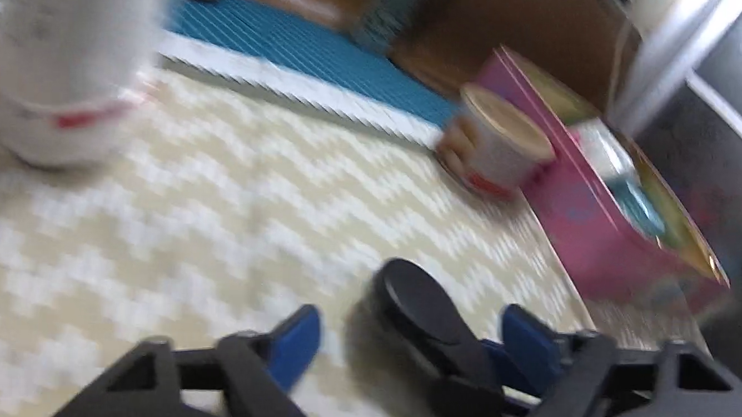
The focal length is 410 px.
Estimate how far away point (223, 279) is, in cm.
14.5
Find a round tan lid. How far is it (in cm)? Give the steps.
Pixel: (501, 114)
Endpoints: (464, 85), (553, 156)
Apparent size = sqrt((553 - 464)^2 + (156 - 85)^2) = 114 px
Physical size: about 8.9 cm
Depth = focal length * physical size / apparent size = 410 * 8.9 / 114 = 32.0 cm
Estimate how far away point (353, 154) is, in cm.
25.5
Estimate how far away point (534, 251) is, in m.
0.299
